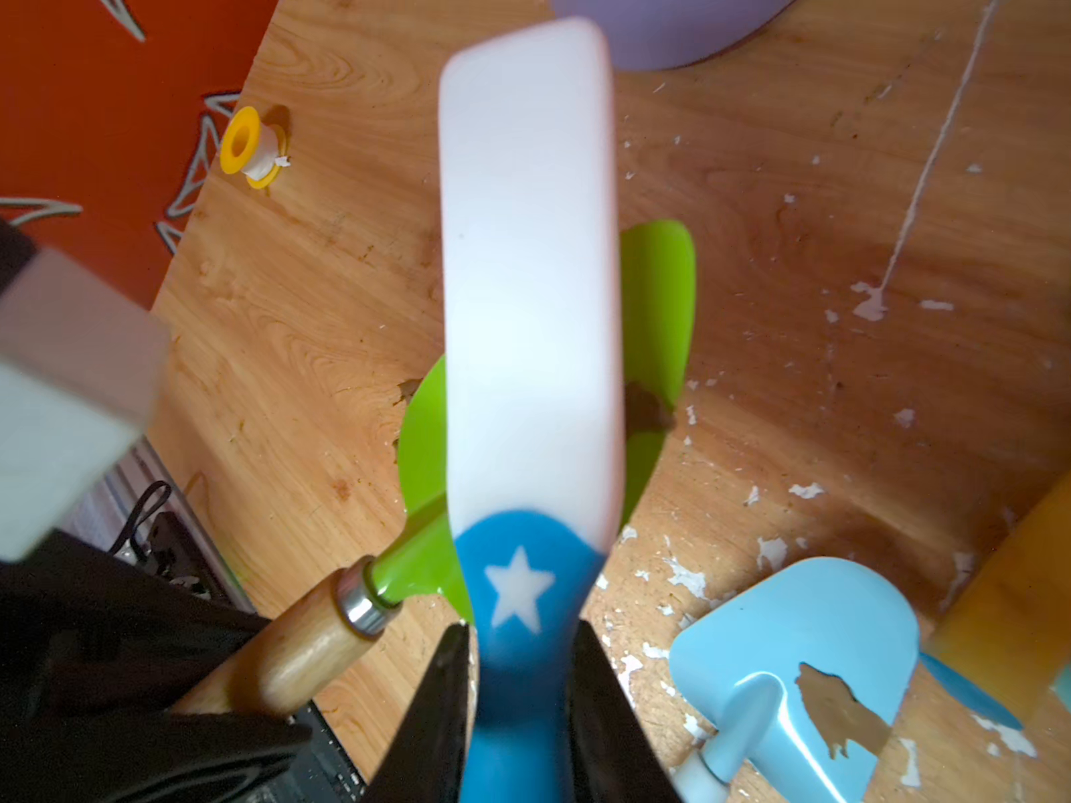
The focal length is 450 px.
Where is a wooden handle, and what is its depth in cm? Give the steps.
Pixel: (308, 645)
Edge pixels: (255, 636), (309, 700)
Span in pixels = √((309 − 255)² + (700 − 636)²) = 84 px
Actual span ≈ 2.2 cm
Depth = focal length × actual span ÷ span in pixels = 450 × 2.2 ÷ 84 = 11.8 cm
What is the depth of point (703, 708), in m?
0.19
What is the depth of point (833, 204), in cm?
19.7
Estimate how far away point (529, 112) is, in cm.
7.1
